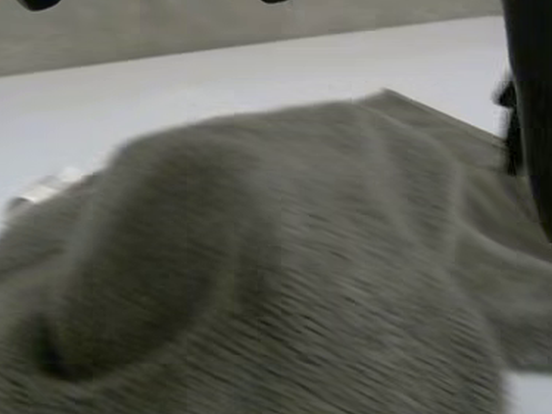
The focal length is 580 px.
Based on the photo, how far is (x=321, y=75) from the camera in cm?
71.7

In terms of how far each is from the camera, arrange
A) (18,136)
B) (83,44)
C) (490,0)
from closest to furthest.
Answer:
(18,136)
(83,44)
(490,0)

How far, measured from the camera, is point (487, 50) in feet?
2.642

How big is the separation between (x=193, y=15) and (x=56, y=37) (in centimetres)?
17.7

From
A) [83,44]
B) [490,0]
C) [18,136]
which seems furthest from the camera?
[490,0]

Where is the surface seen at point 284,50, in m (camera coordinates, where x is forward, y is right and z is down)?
(0.791, 0.012, -0.218)

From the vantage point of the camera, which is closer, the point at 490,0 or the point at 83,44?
the point at 83,44

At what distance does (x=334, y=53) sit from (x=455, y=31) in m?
0.228

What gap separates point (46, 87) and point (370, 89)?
380mm

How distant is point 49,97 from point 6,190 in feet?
0.638

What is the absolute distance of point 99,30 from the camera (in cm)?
71.9

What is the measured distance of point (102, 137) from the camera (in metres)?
0.564

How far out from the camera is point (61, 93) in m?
0.648

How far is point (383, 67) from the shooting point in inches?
29.33

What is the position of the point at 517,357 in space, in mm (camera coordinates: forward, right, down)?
(314, 129, 80)

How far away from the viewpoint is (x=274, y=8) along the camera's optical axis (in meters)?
0.800

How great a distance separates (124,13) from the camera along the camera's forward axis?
0.721 meters

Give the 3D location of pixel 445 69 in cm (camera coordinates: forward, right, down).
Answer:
(74.1, 22.2, -17.9)

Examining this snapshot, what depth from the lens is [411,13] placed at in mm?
895

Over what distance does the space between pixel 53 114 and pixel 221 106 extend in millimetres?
177

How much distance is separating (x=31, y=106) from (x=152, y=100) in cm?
12.7

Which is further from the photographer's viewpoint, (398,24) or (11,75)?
(398,24)
